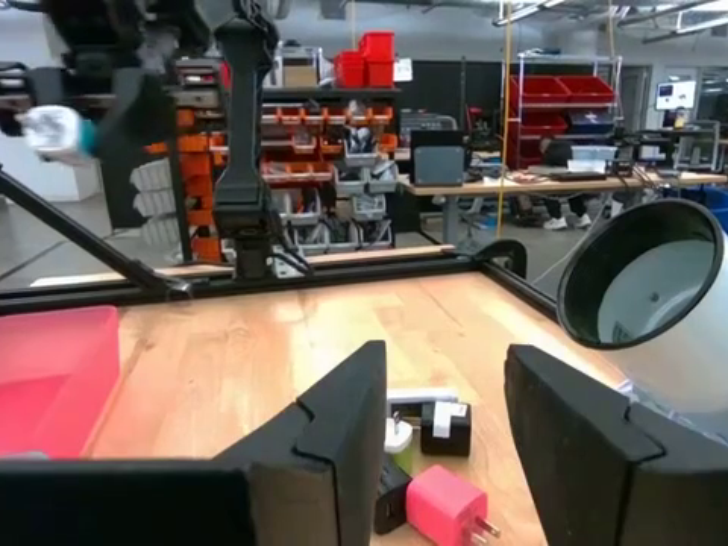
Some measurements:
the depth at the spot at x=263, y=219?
About 0.72 m.
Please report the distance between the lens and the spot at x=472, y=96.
About 4.58 m.
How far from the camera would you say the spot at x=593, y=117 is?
About 4.20 m.
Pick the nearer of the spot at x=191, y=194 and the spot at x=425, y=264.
The spot at x=425, y=264.
